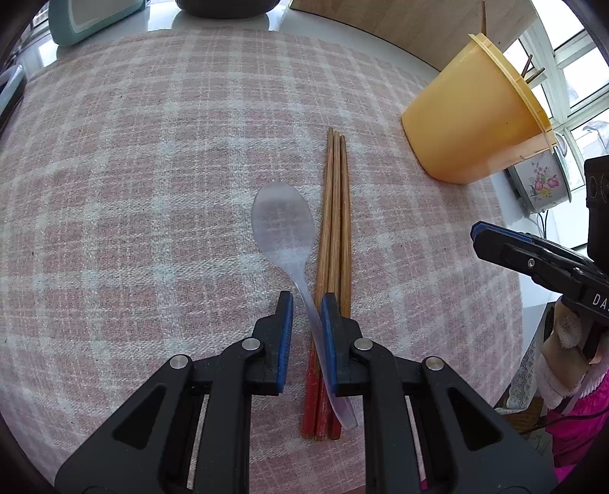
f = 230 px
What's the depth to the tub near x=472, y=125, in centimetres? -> 14.2
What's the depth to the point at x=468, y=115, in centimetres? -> 14.1
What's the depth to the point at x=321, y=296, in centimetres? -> 13.1
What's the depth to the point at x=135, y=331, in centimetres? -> 9.2
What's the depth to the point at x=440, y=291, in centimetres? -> 17.8
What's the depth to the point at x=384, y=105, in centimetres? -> 22.2
